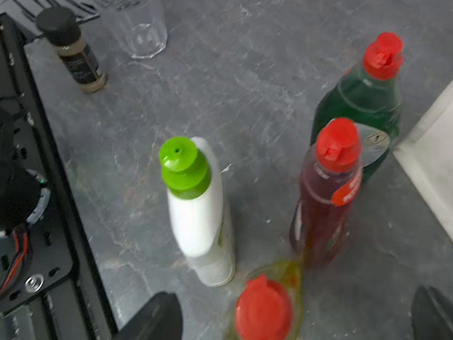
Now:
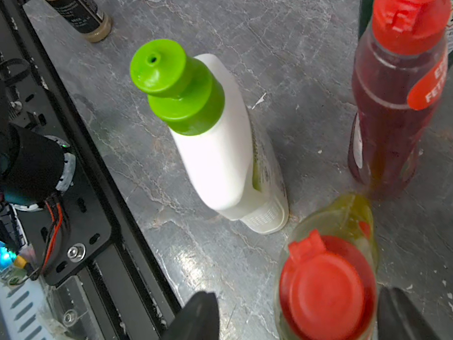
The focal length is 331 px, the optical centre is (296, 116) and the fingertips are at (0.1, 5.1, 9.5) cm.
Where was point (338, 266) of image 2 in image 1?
[275, 296]
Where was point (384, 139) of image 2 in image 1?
[316, 221]
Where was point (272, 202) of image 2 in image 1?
[225, 258]
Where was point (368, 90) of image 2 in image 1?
[308, 187]
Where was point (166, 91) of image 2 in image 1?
[181, 171]
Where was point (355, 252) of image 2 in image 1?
[286, 295]
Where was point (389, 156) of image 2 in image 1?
[318, 234]
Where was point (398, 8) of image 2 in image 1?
[329, 146]
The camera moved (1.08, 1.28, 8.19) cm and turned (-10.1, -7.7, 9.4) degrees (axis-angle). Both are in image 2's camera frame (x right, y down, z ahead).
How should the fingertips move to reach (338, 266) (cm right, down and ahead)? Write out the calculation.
Same point in image 1: (275, 296)
Lens distortion: small, but non-square pixels can throw off triangulation
Depth by eye ~ 9.2 cm
Right of the camera ~ 1.2 cm
Down from the camera ~ 3.9 cm
Offset = (right, down, depth) - fingertips = (1.2, 3.9, 9.2) - (0.1, 5.1, 9.5) = (1.1, -1.2, -0.3) cm
Between the fingers? maybe
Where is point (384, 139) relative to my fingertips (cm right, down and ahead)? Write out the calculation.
Same point in image 1: (316, 221)
Lens distortion: small, but non-square pixels can throw off triangulation
Depth by eye ~ 17.3 cm
Right of the camera = (x - centre x) * depth / focal length = (384 - 296) * 17.3 / 331 = 4.6 cm
Down from the camera = (y - centre y) * depth / focal length = (139 - 116) * 17.3 / 331 = 1.2 cm
Offset = (right, down, depth) - fingertips = (4.6, 1.2, 17.3) - (0.1, 5.1, 9.5) = (4.5, -3.9, 7.8) cm
Between the fingers? no
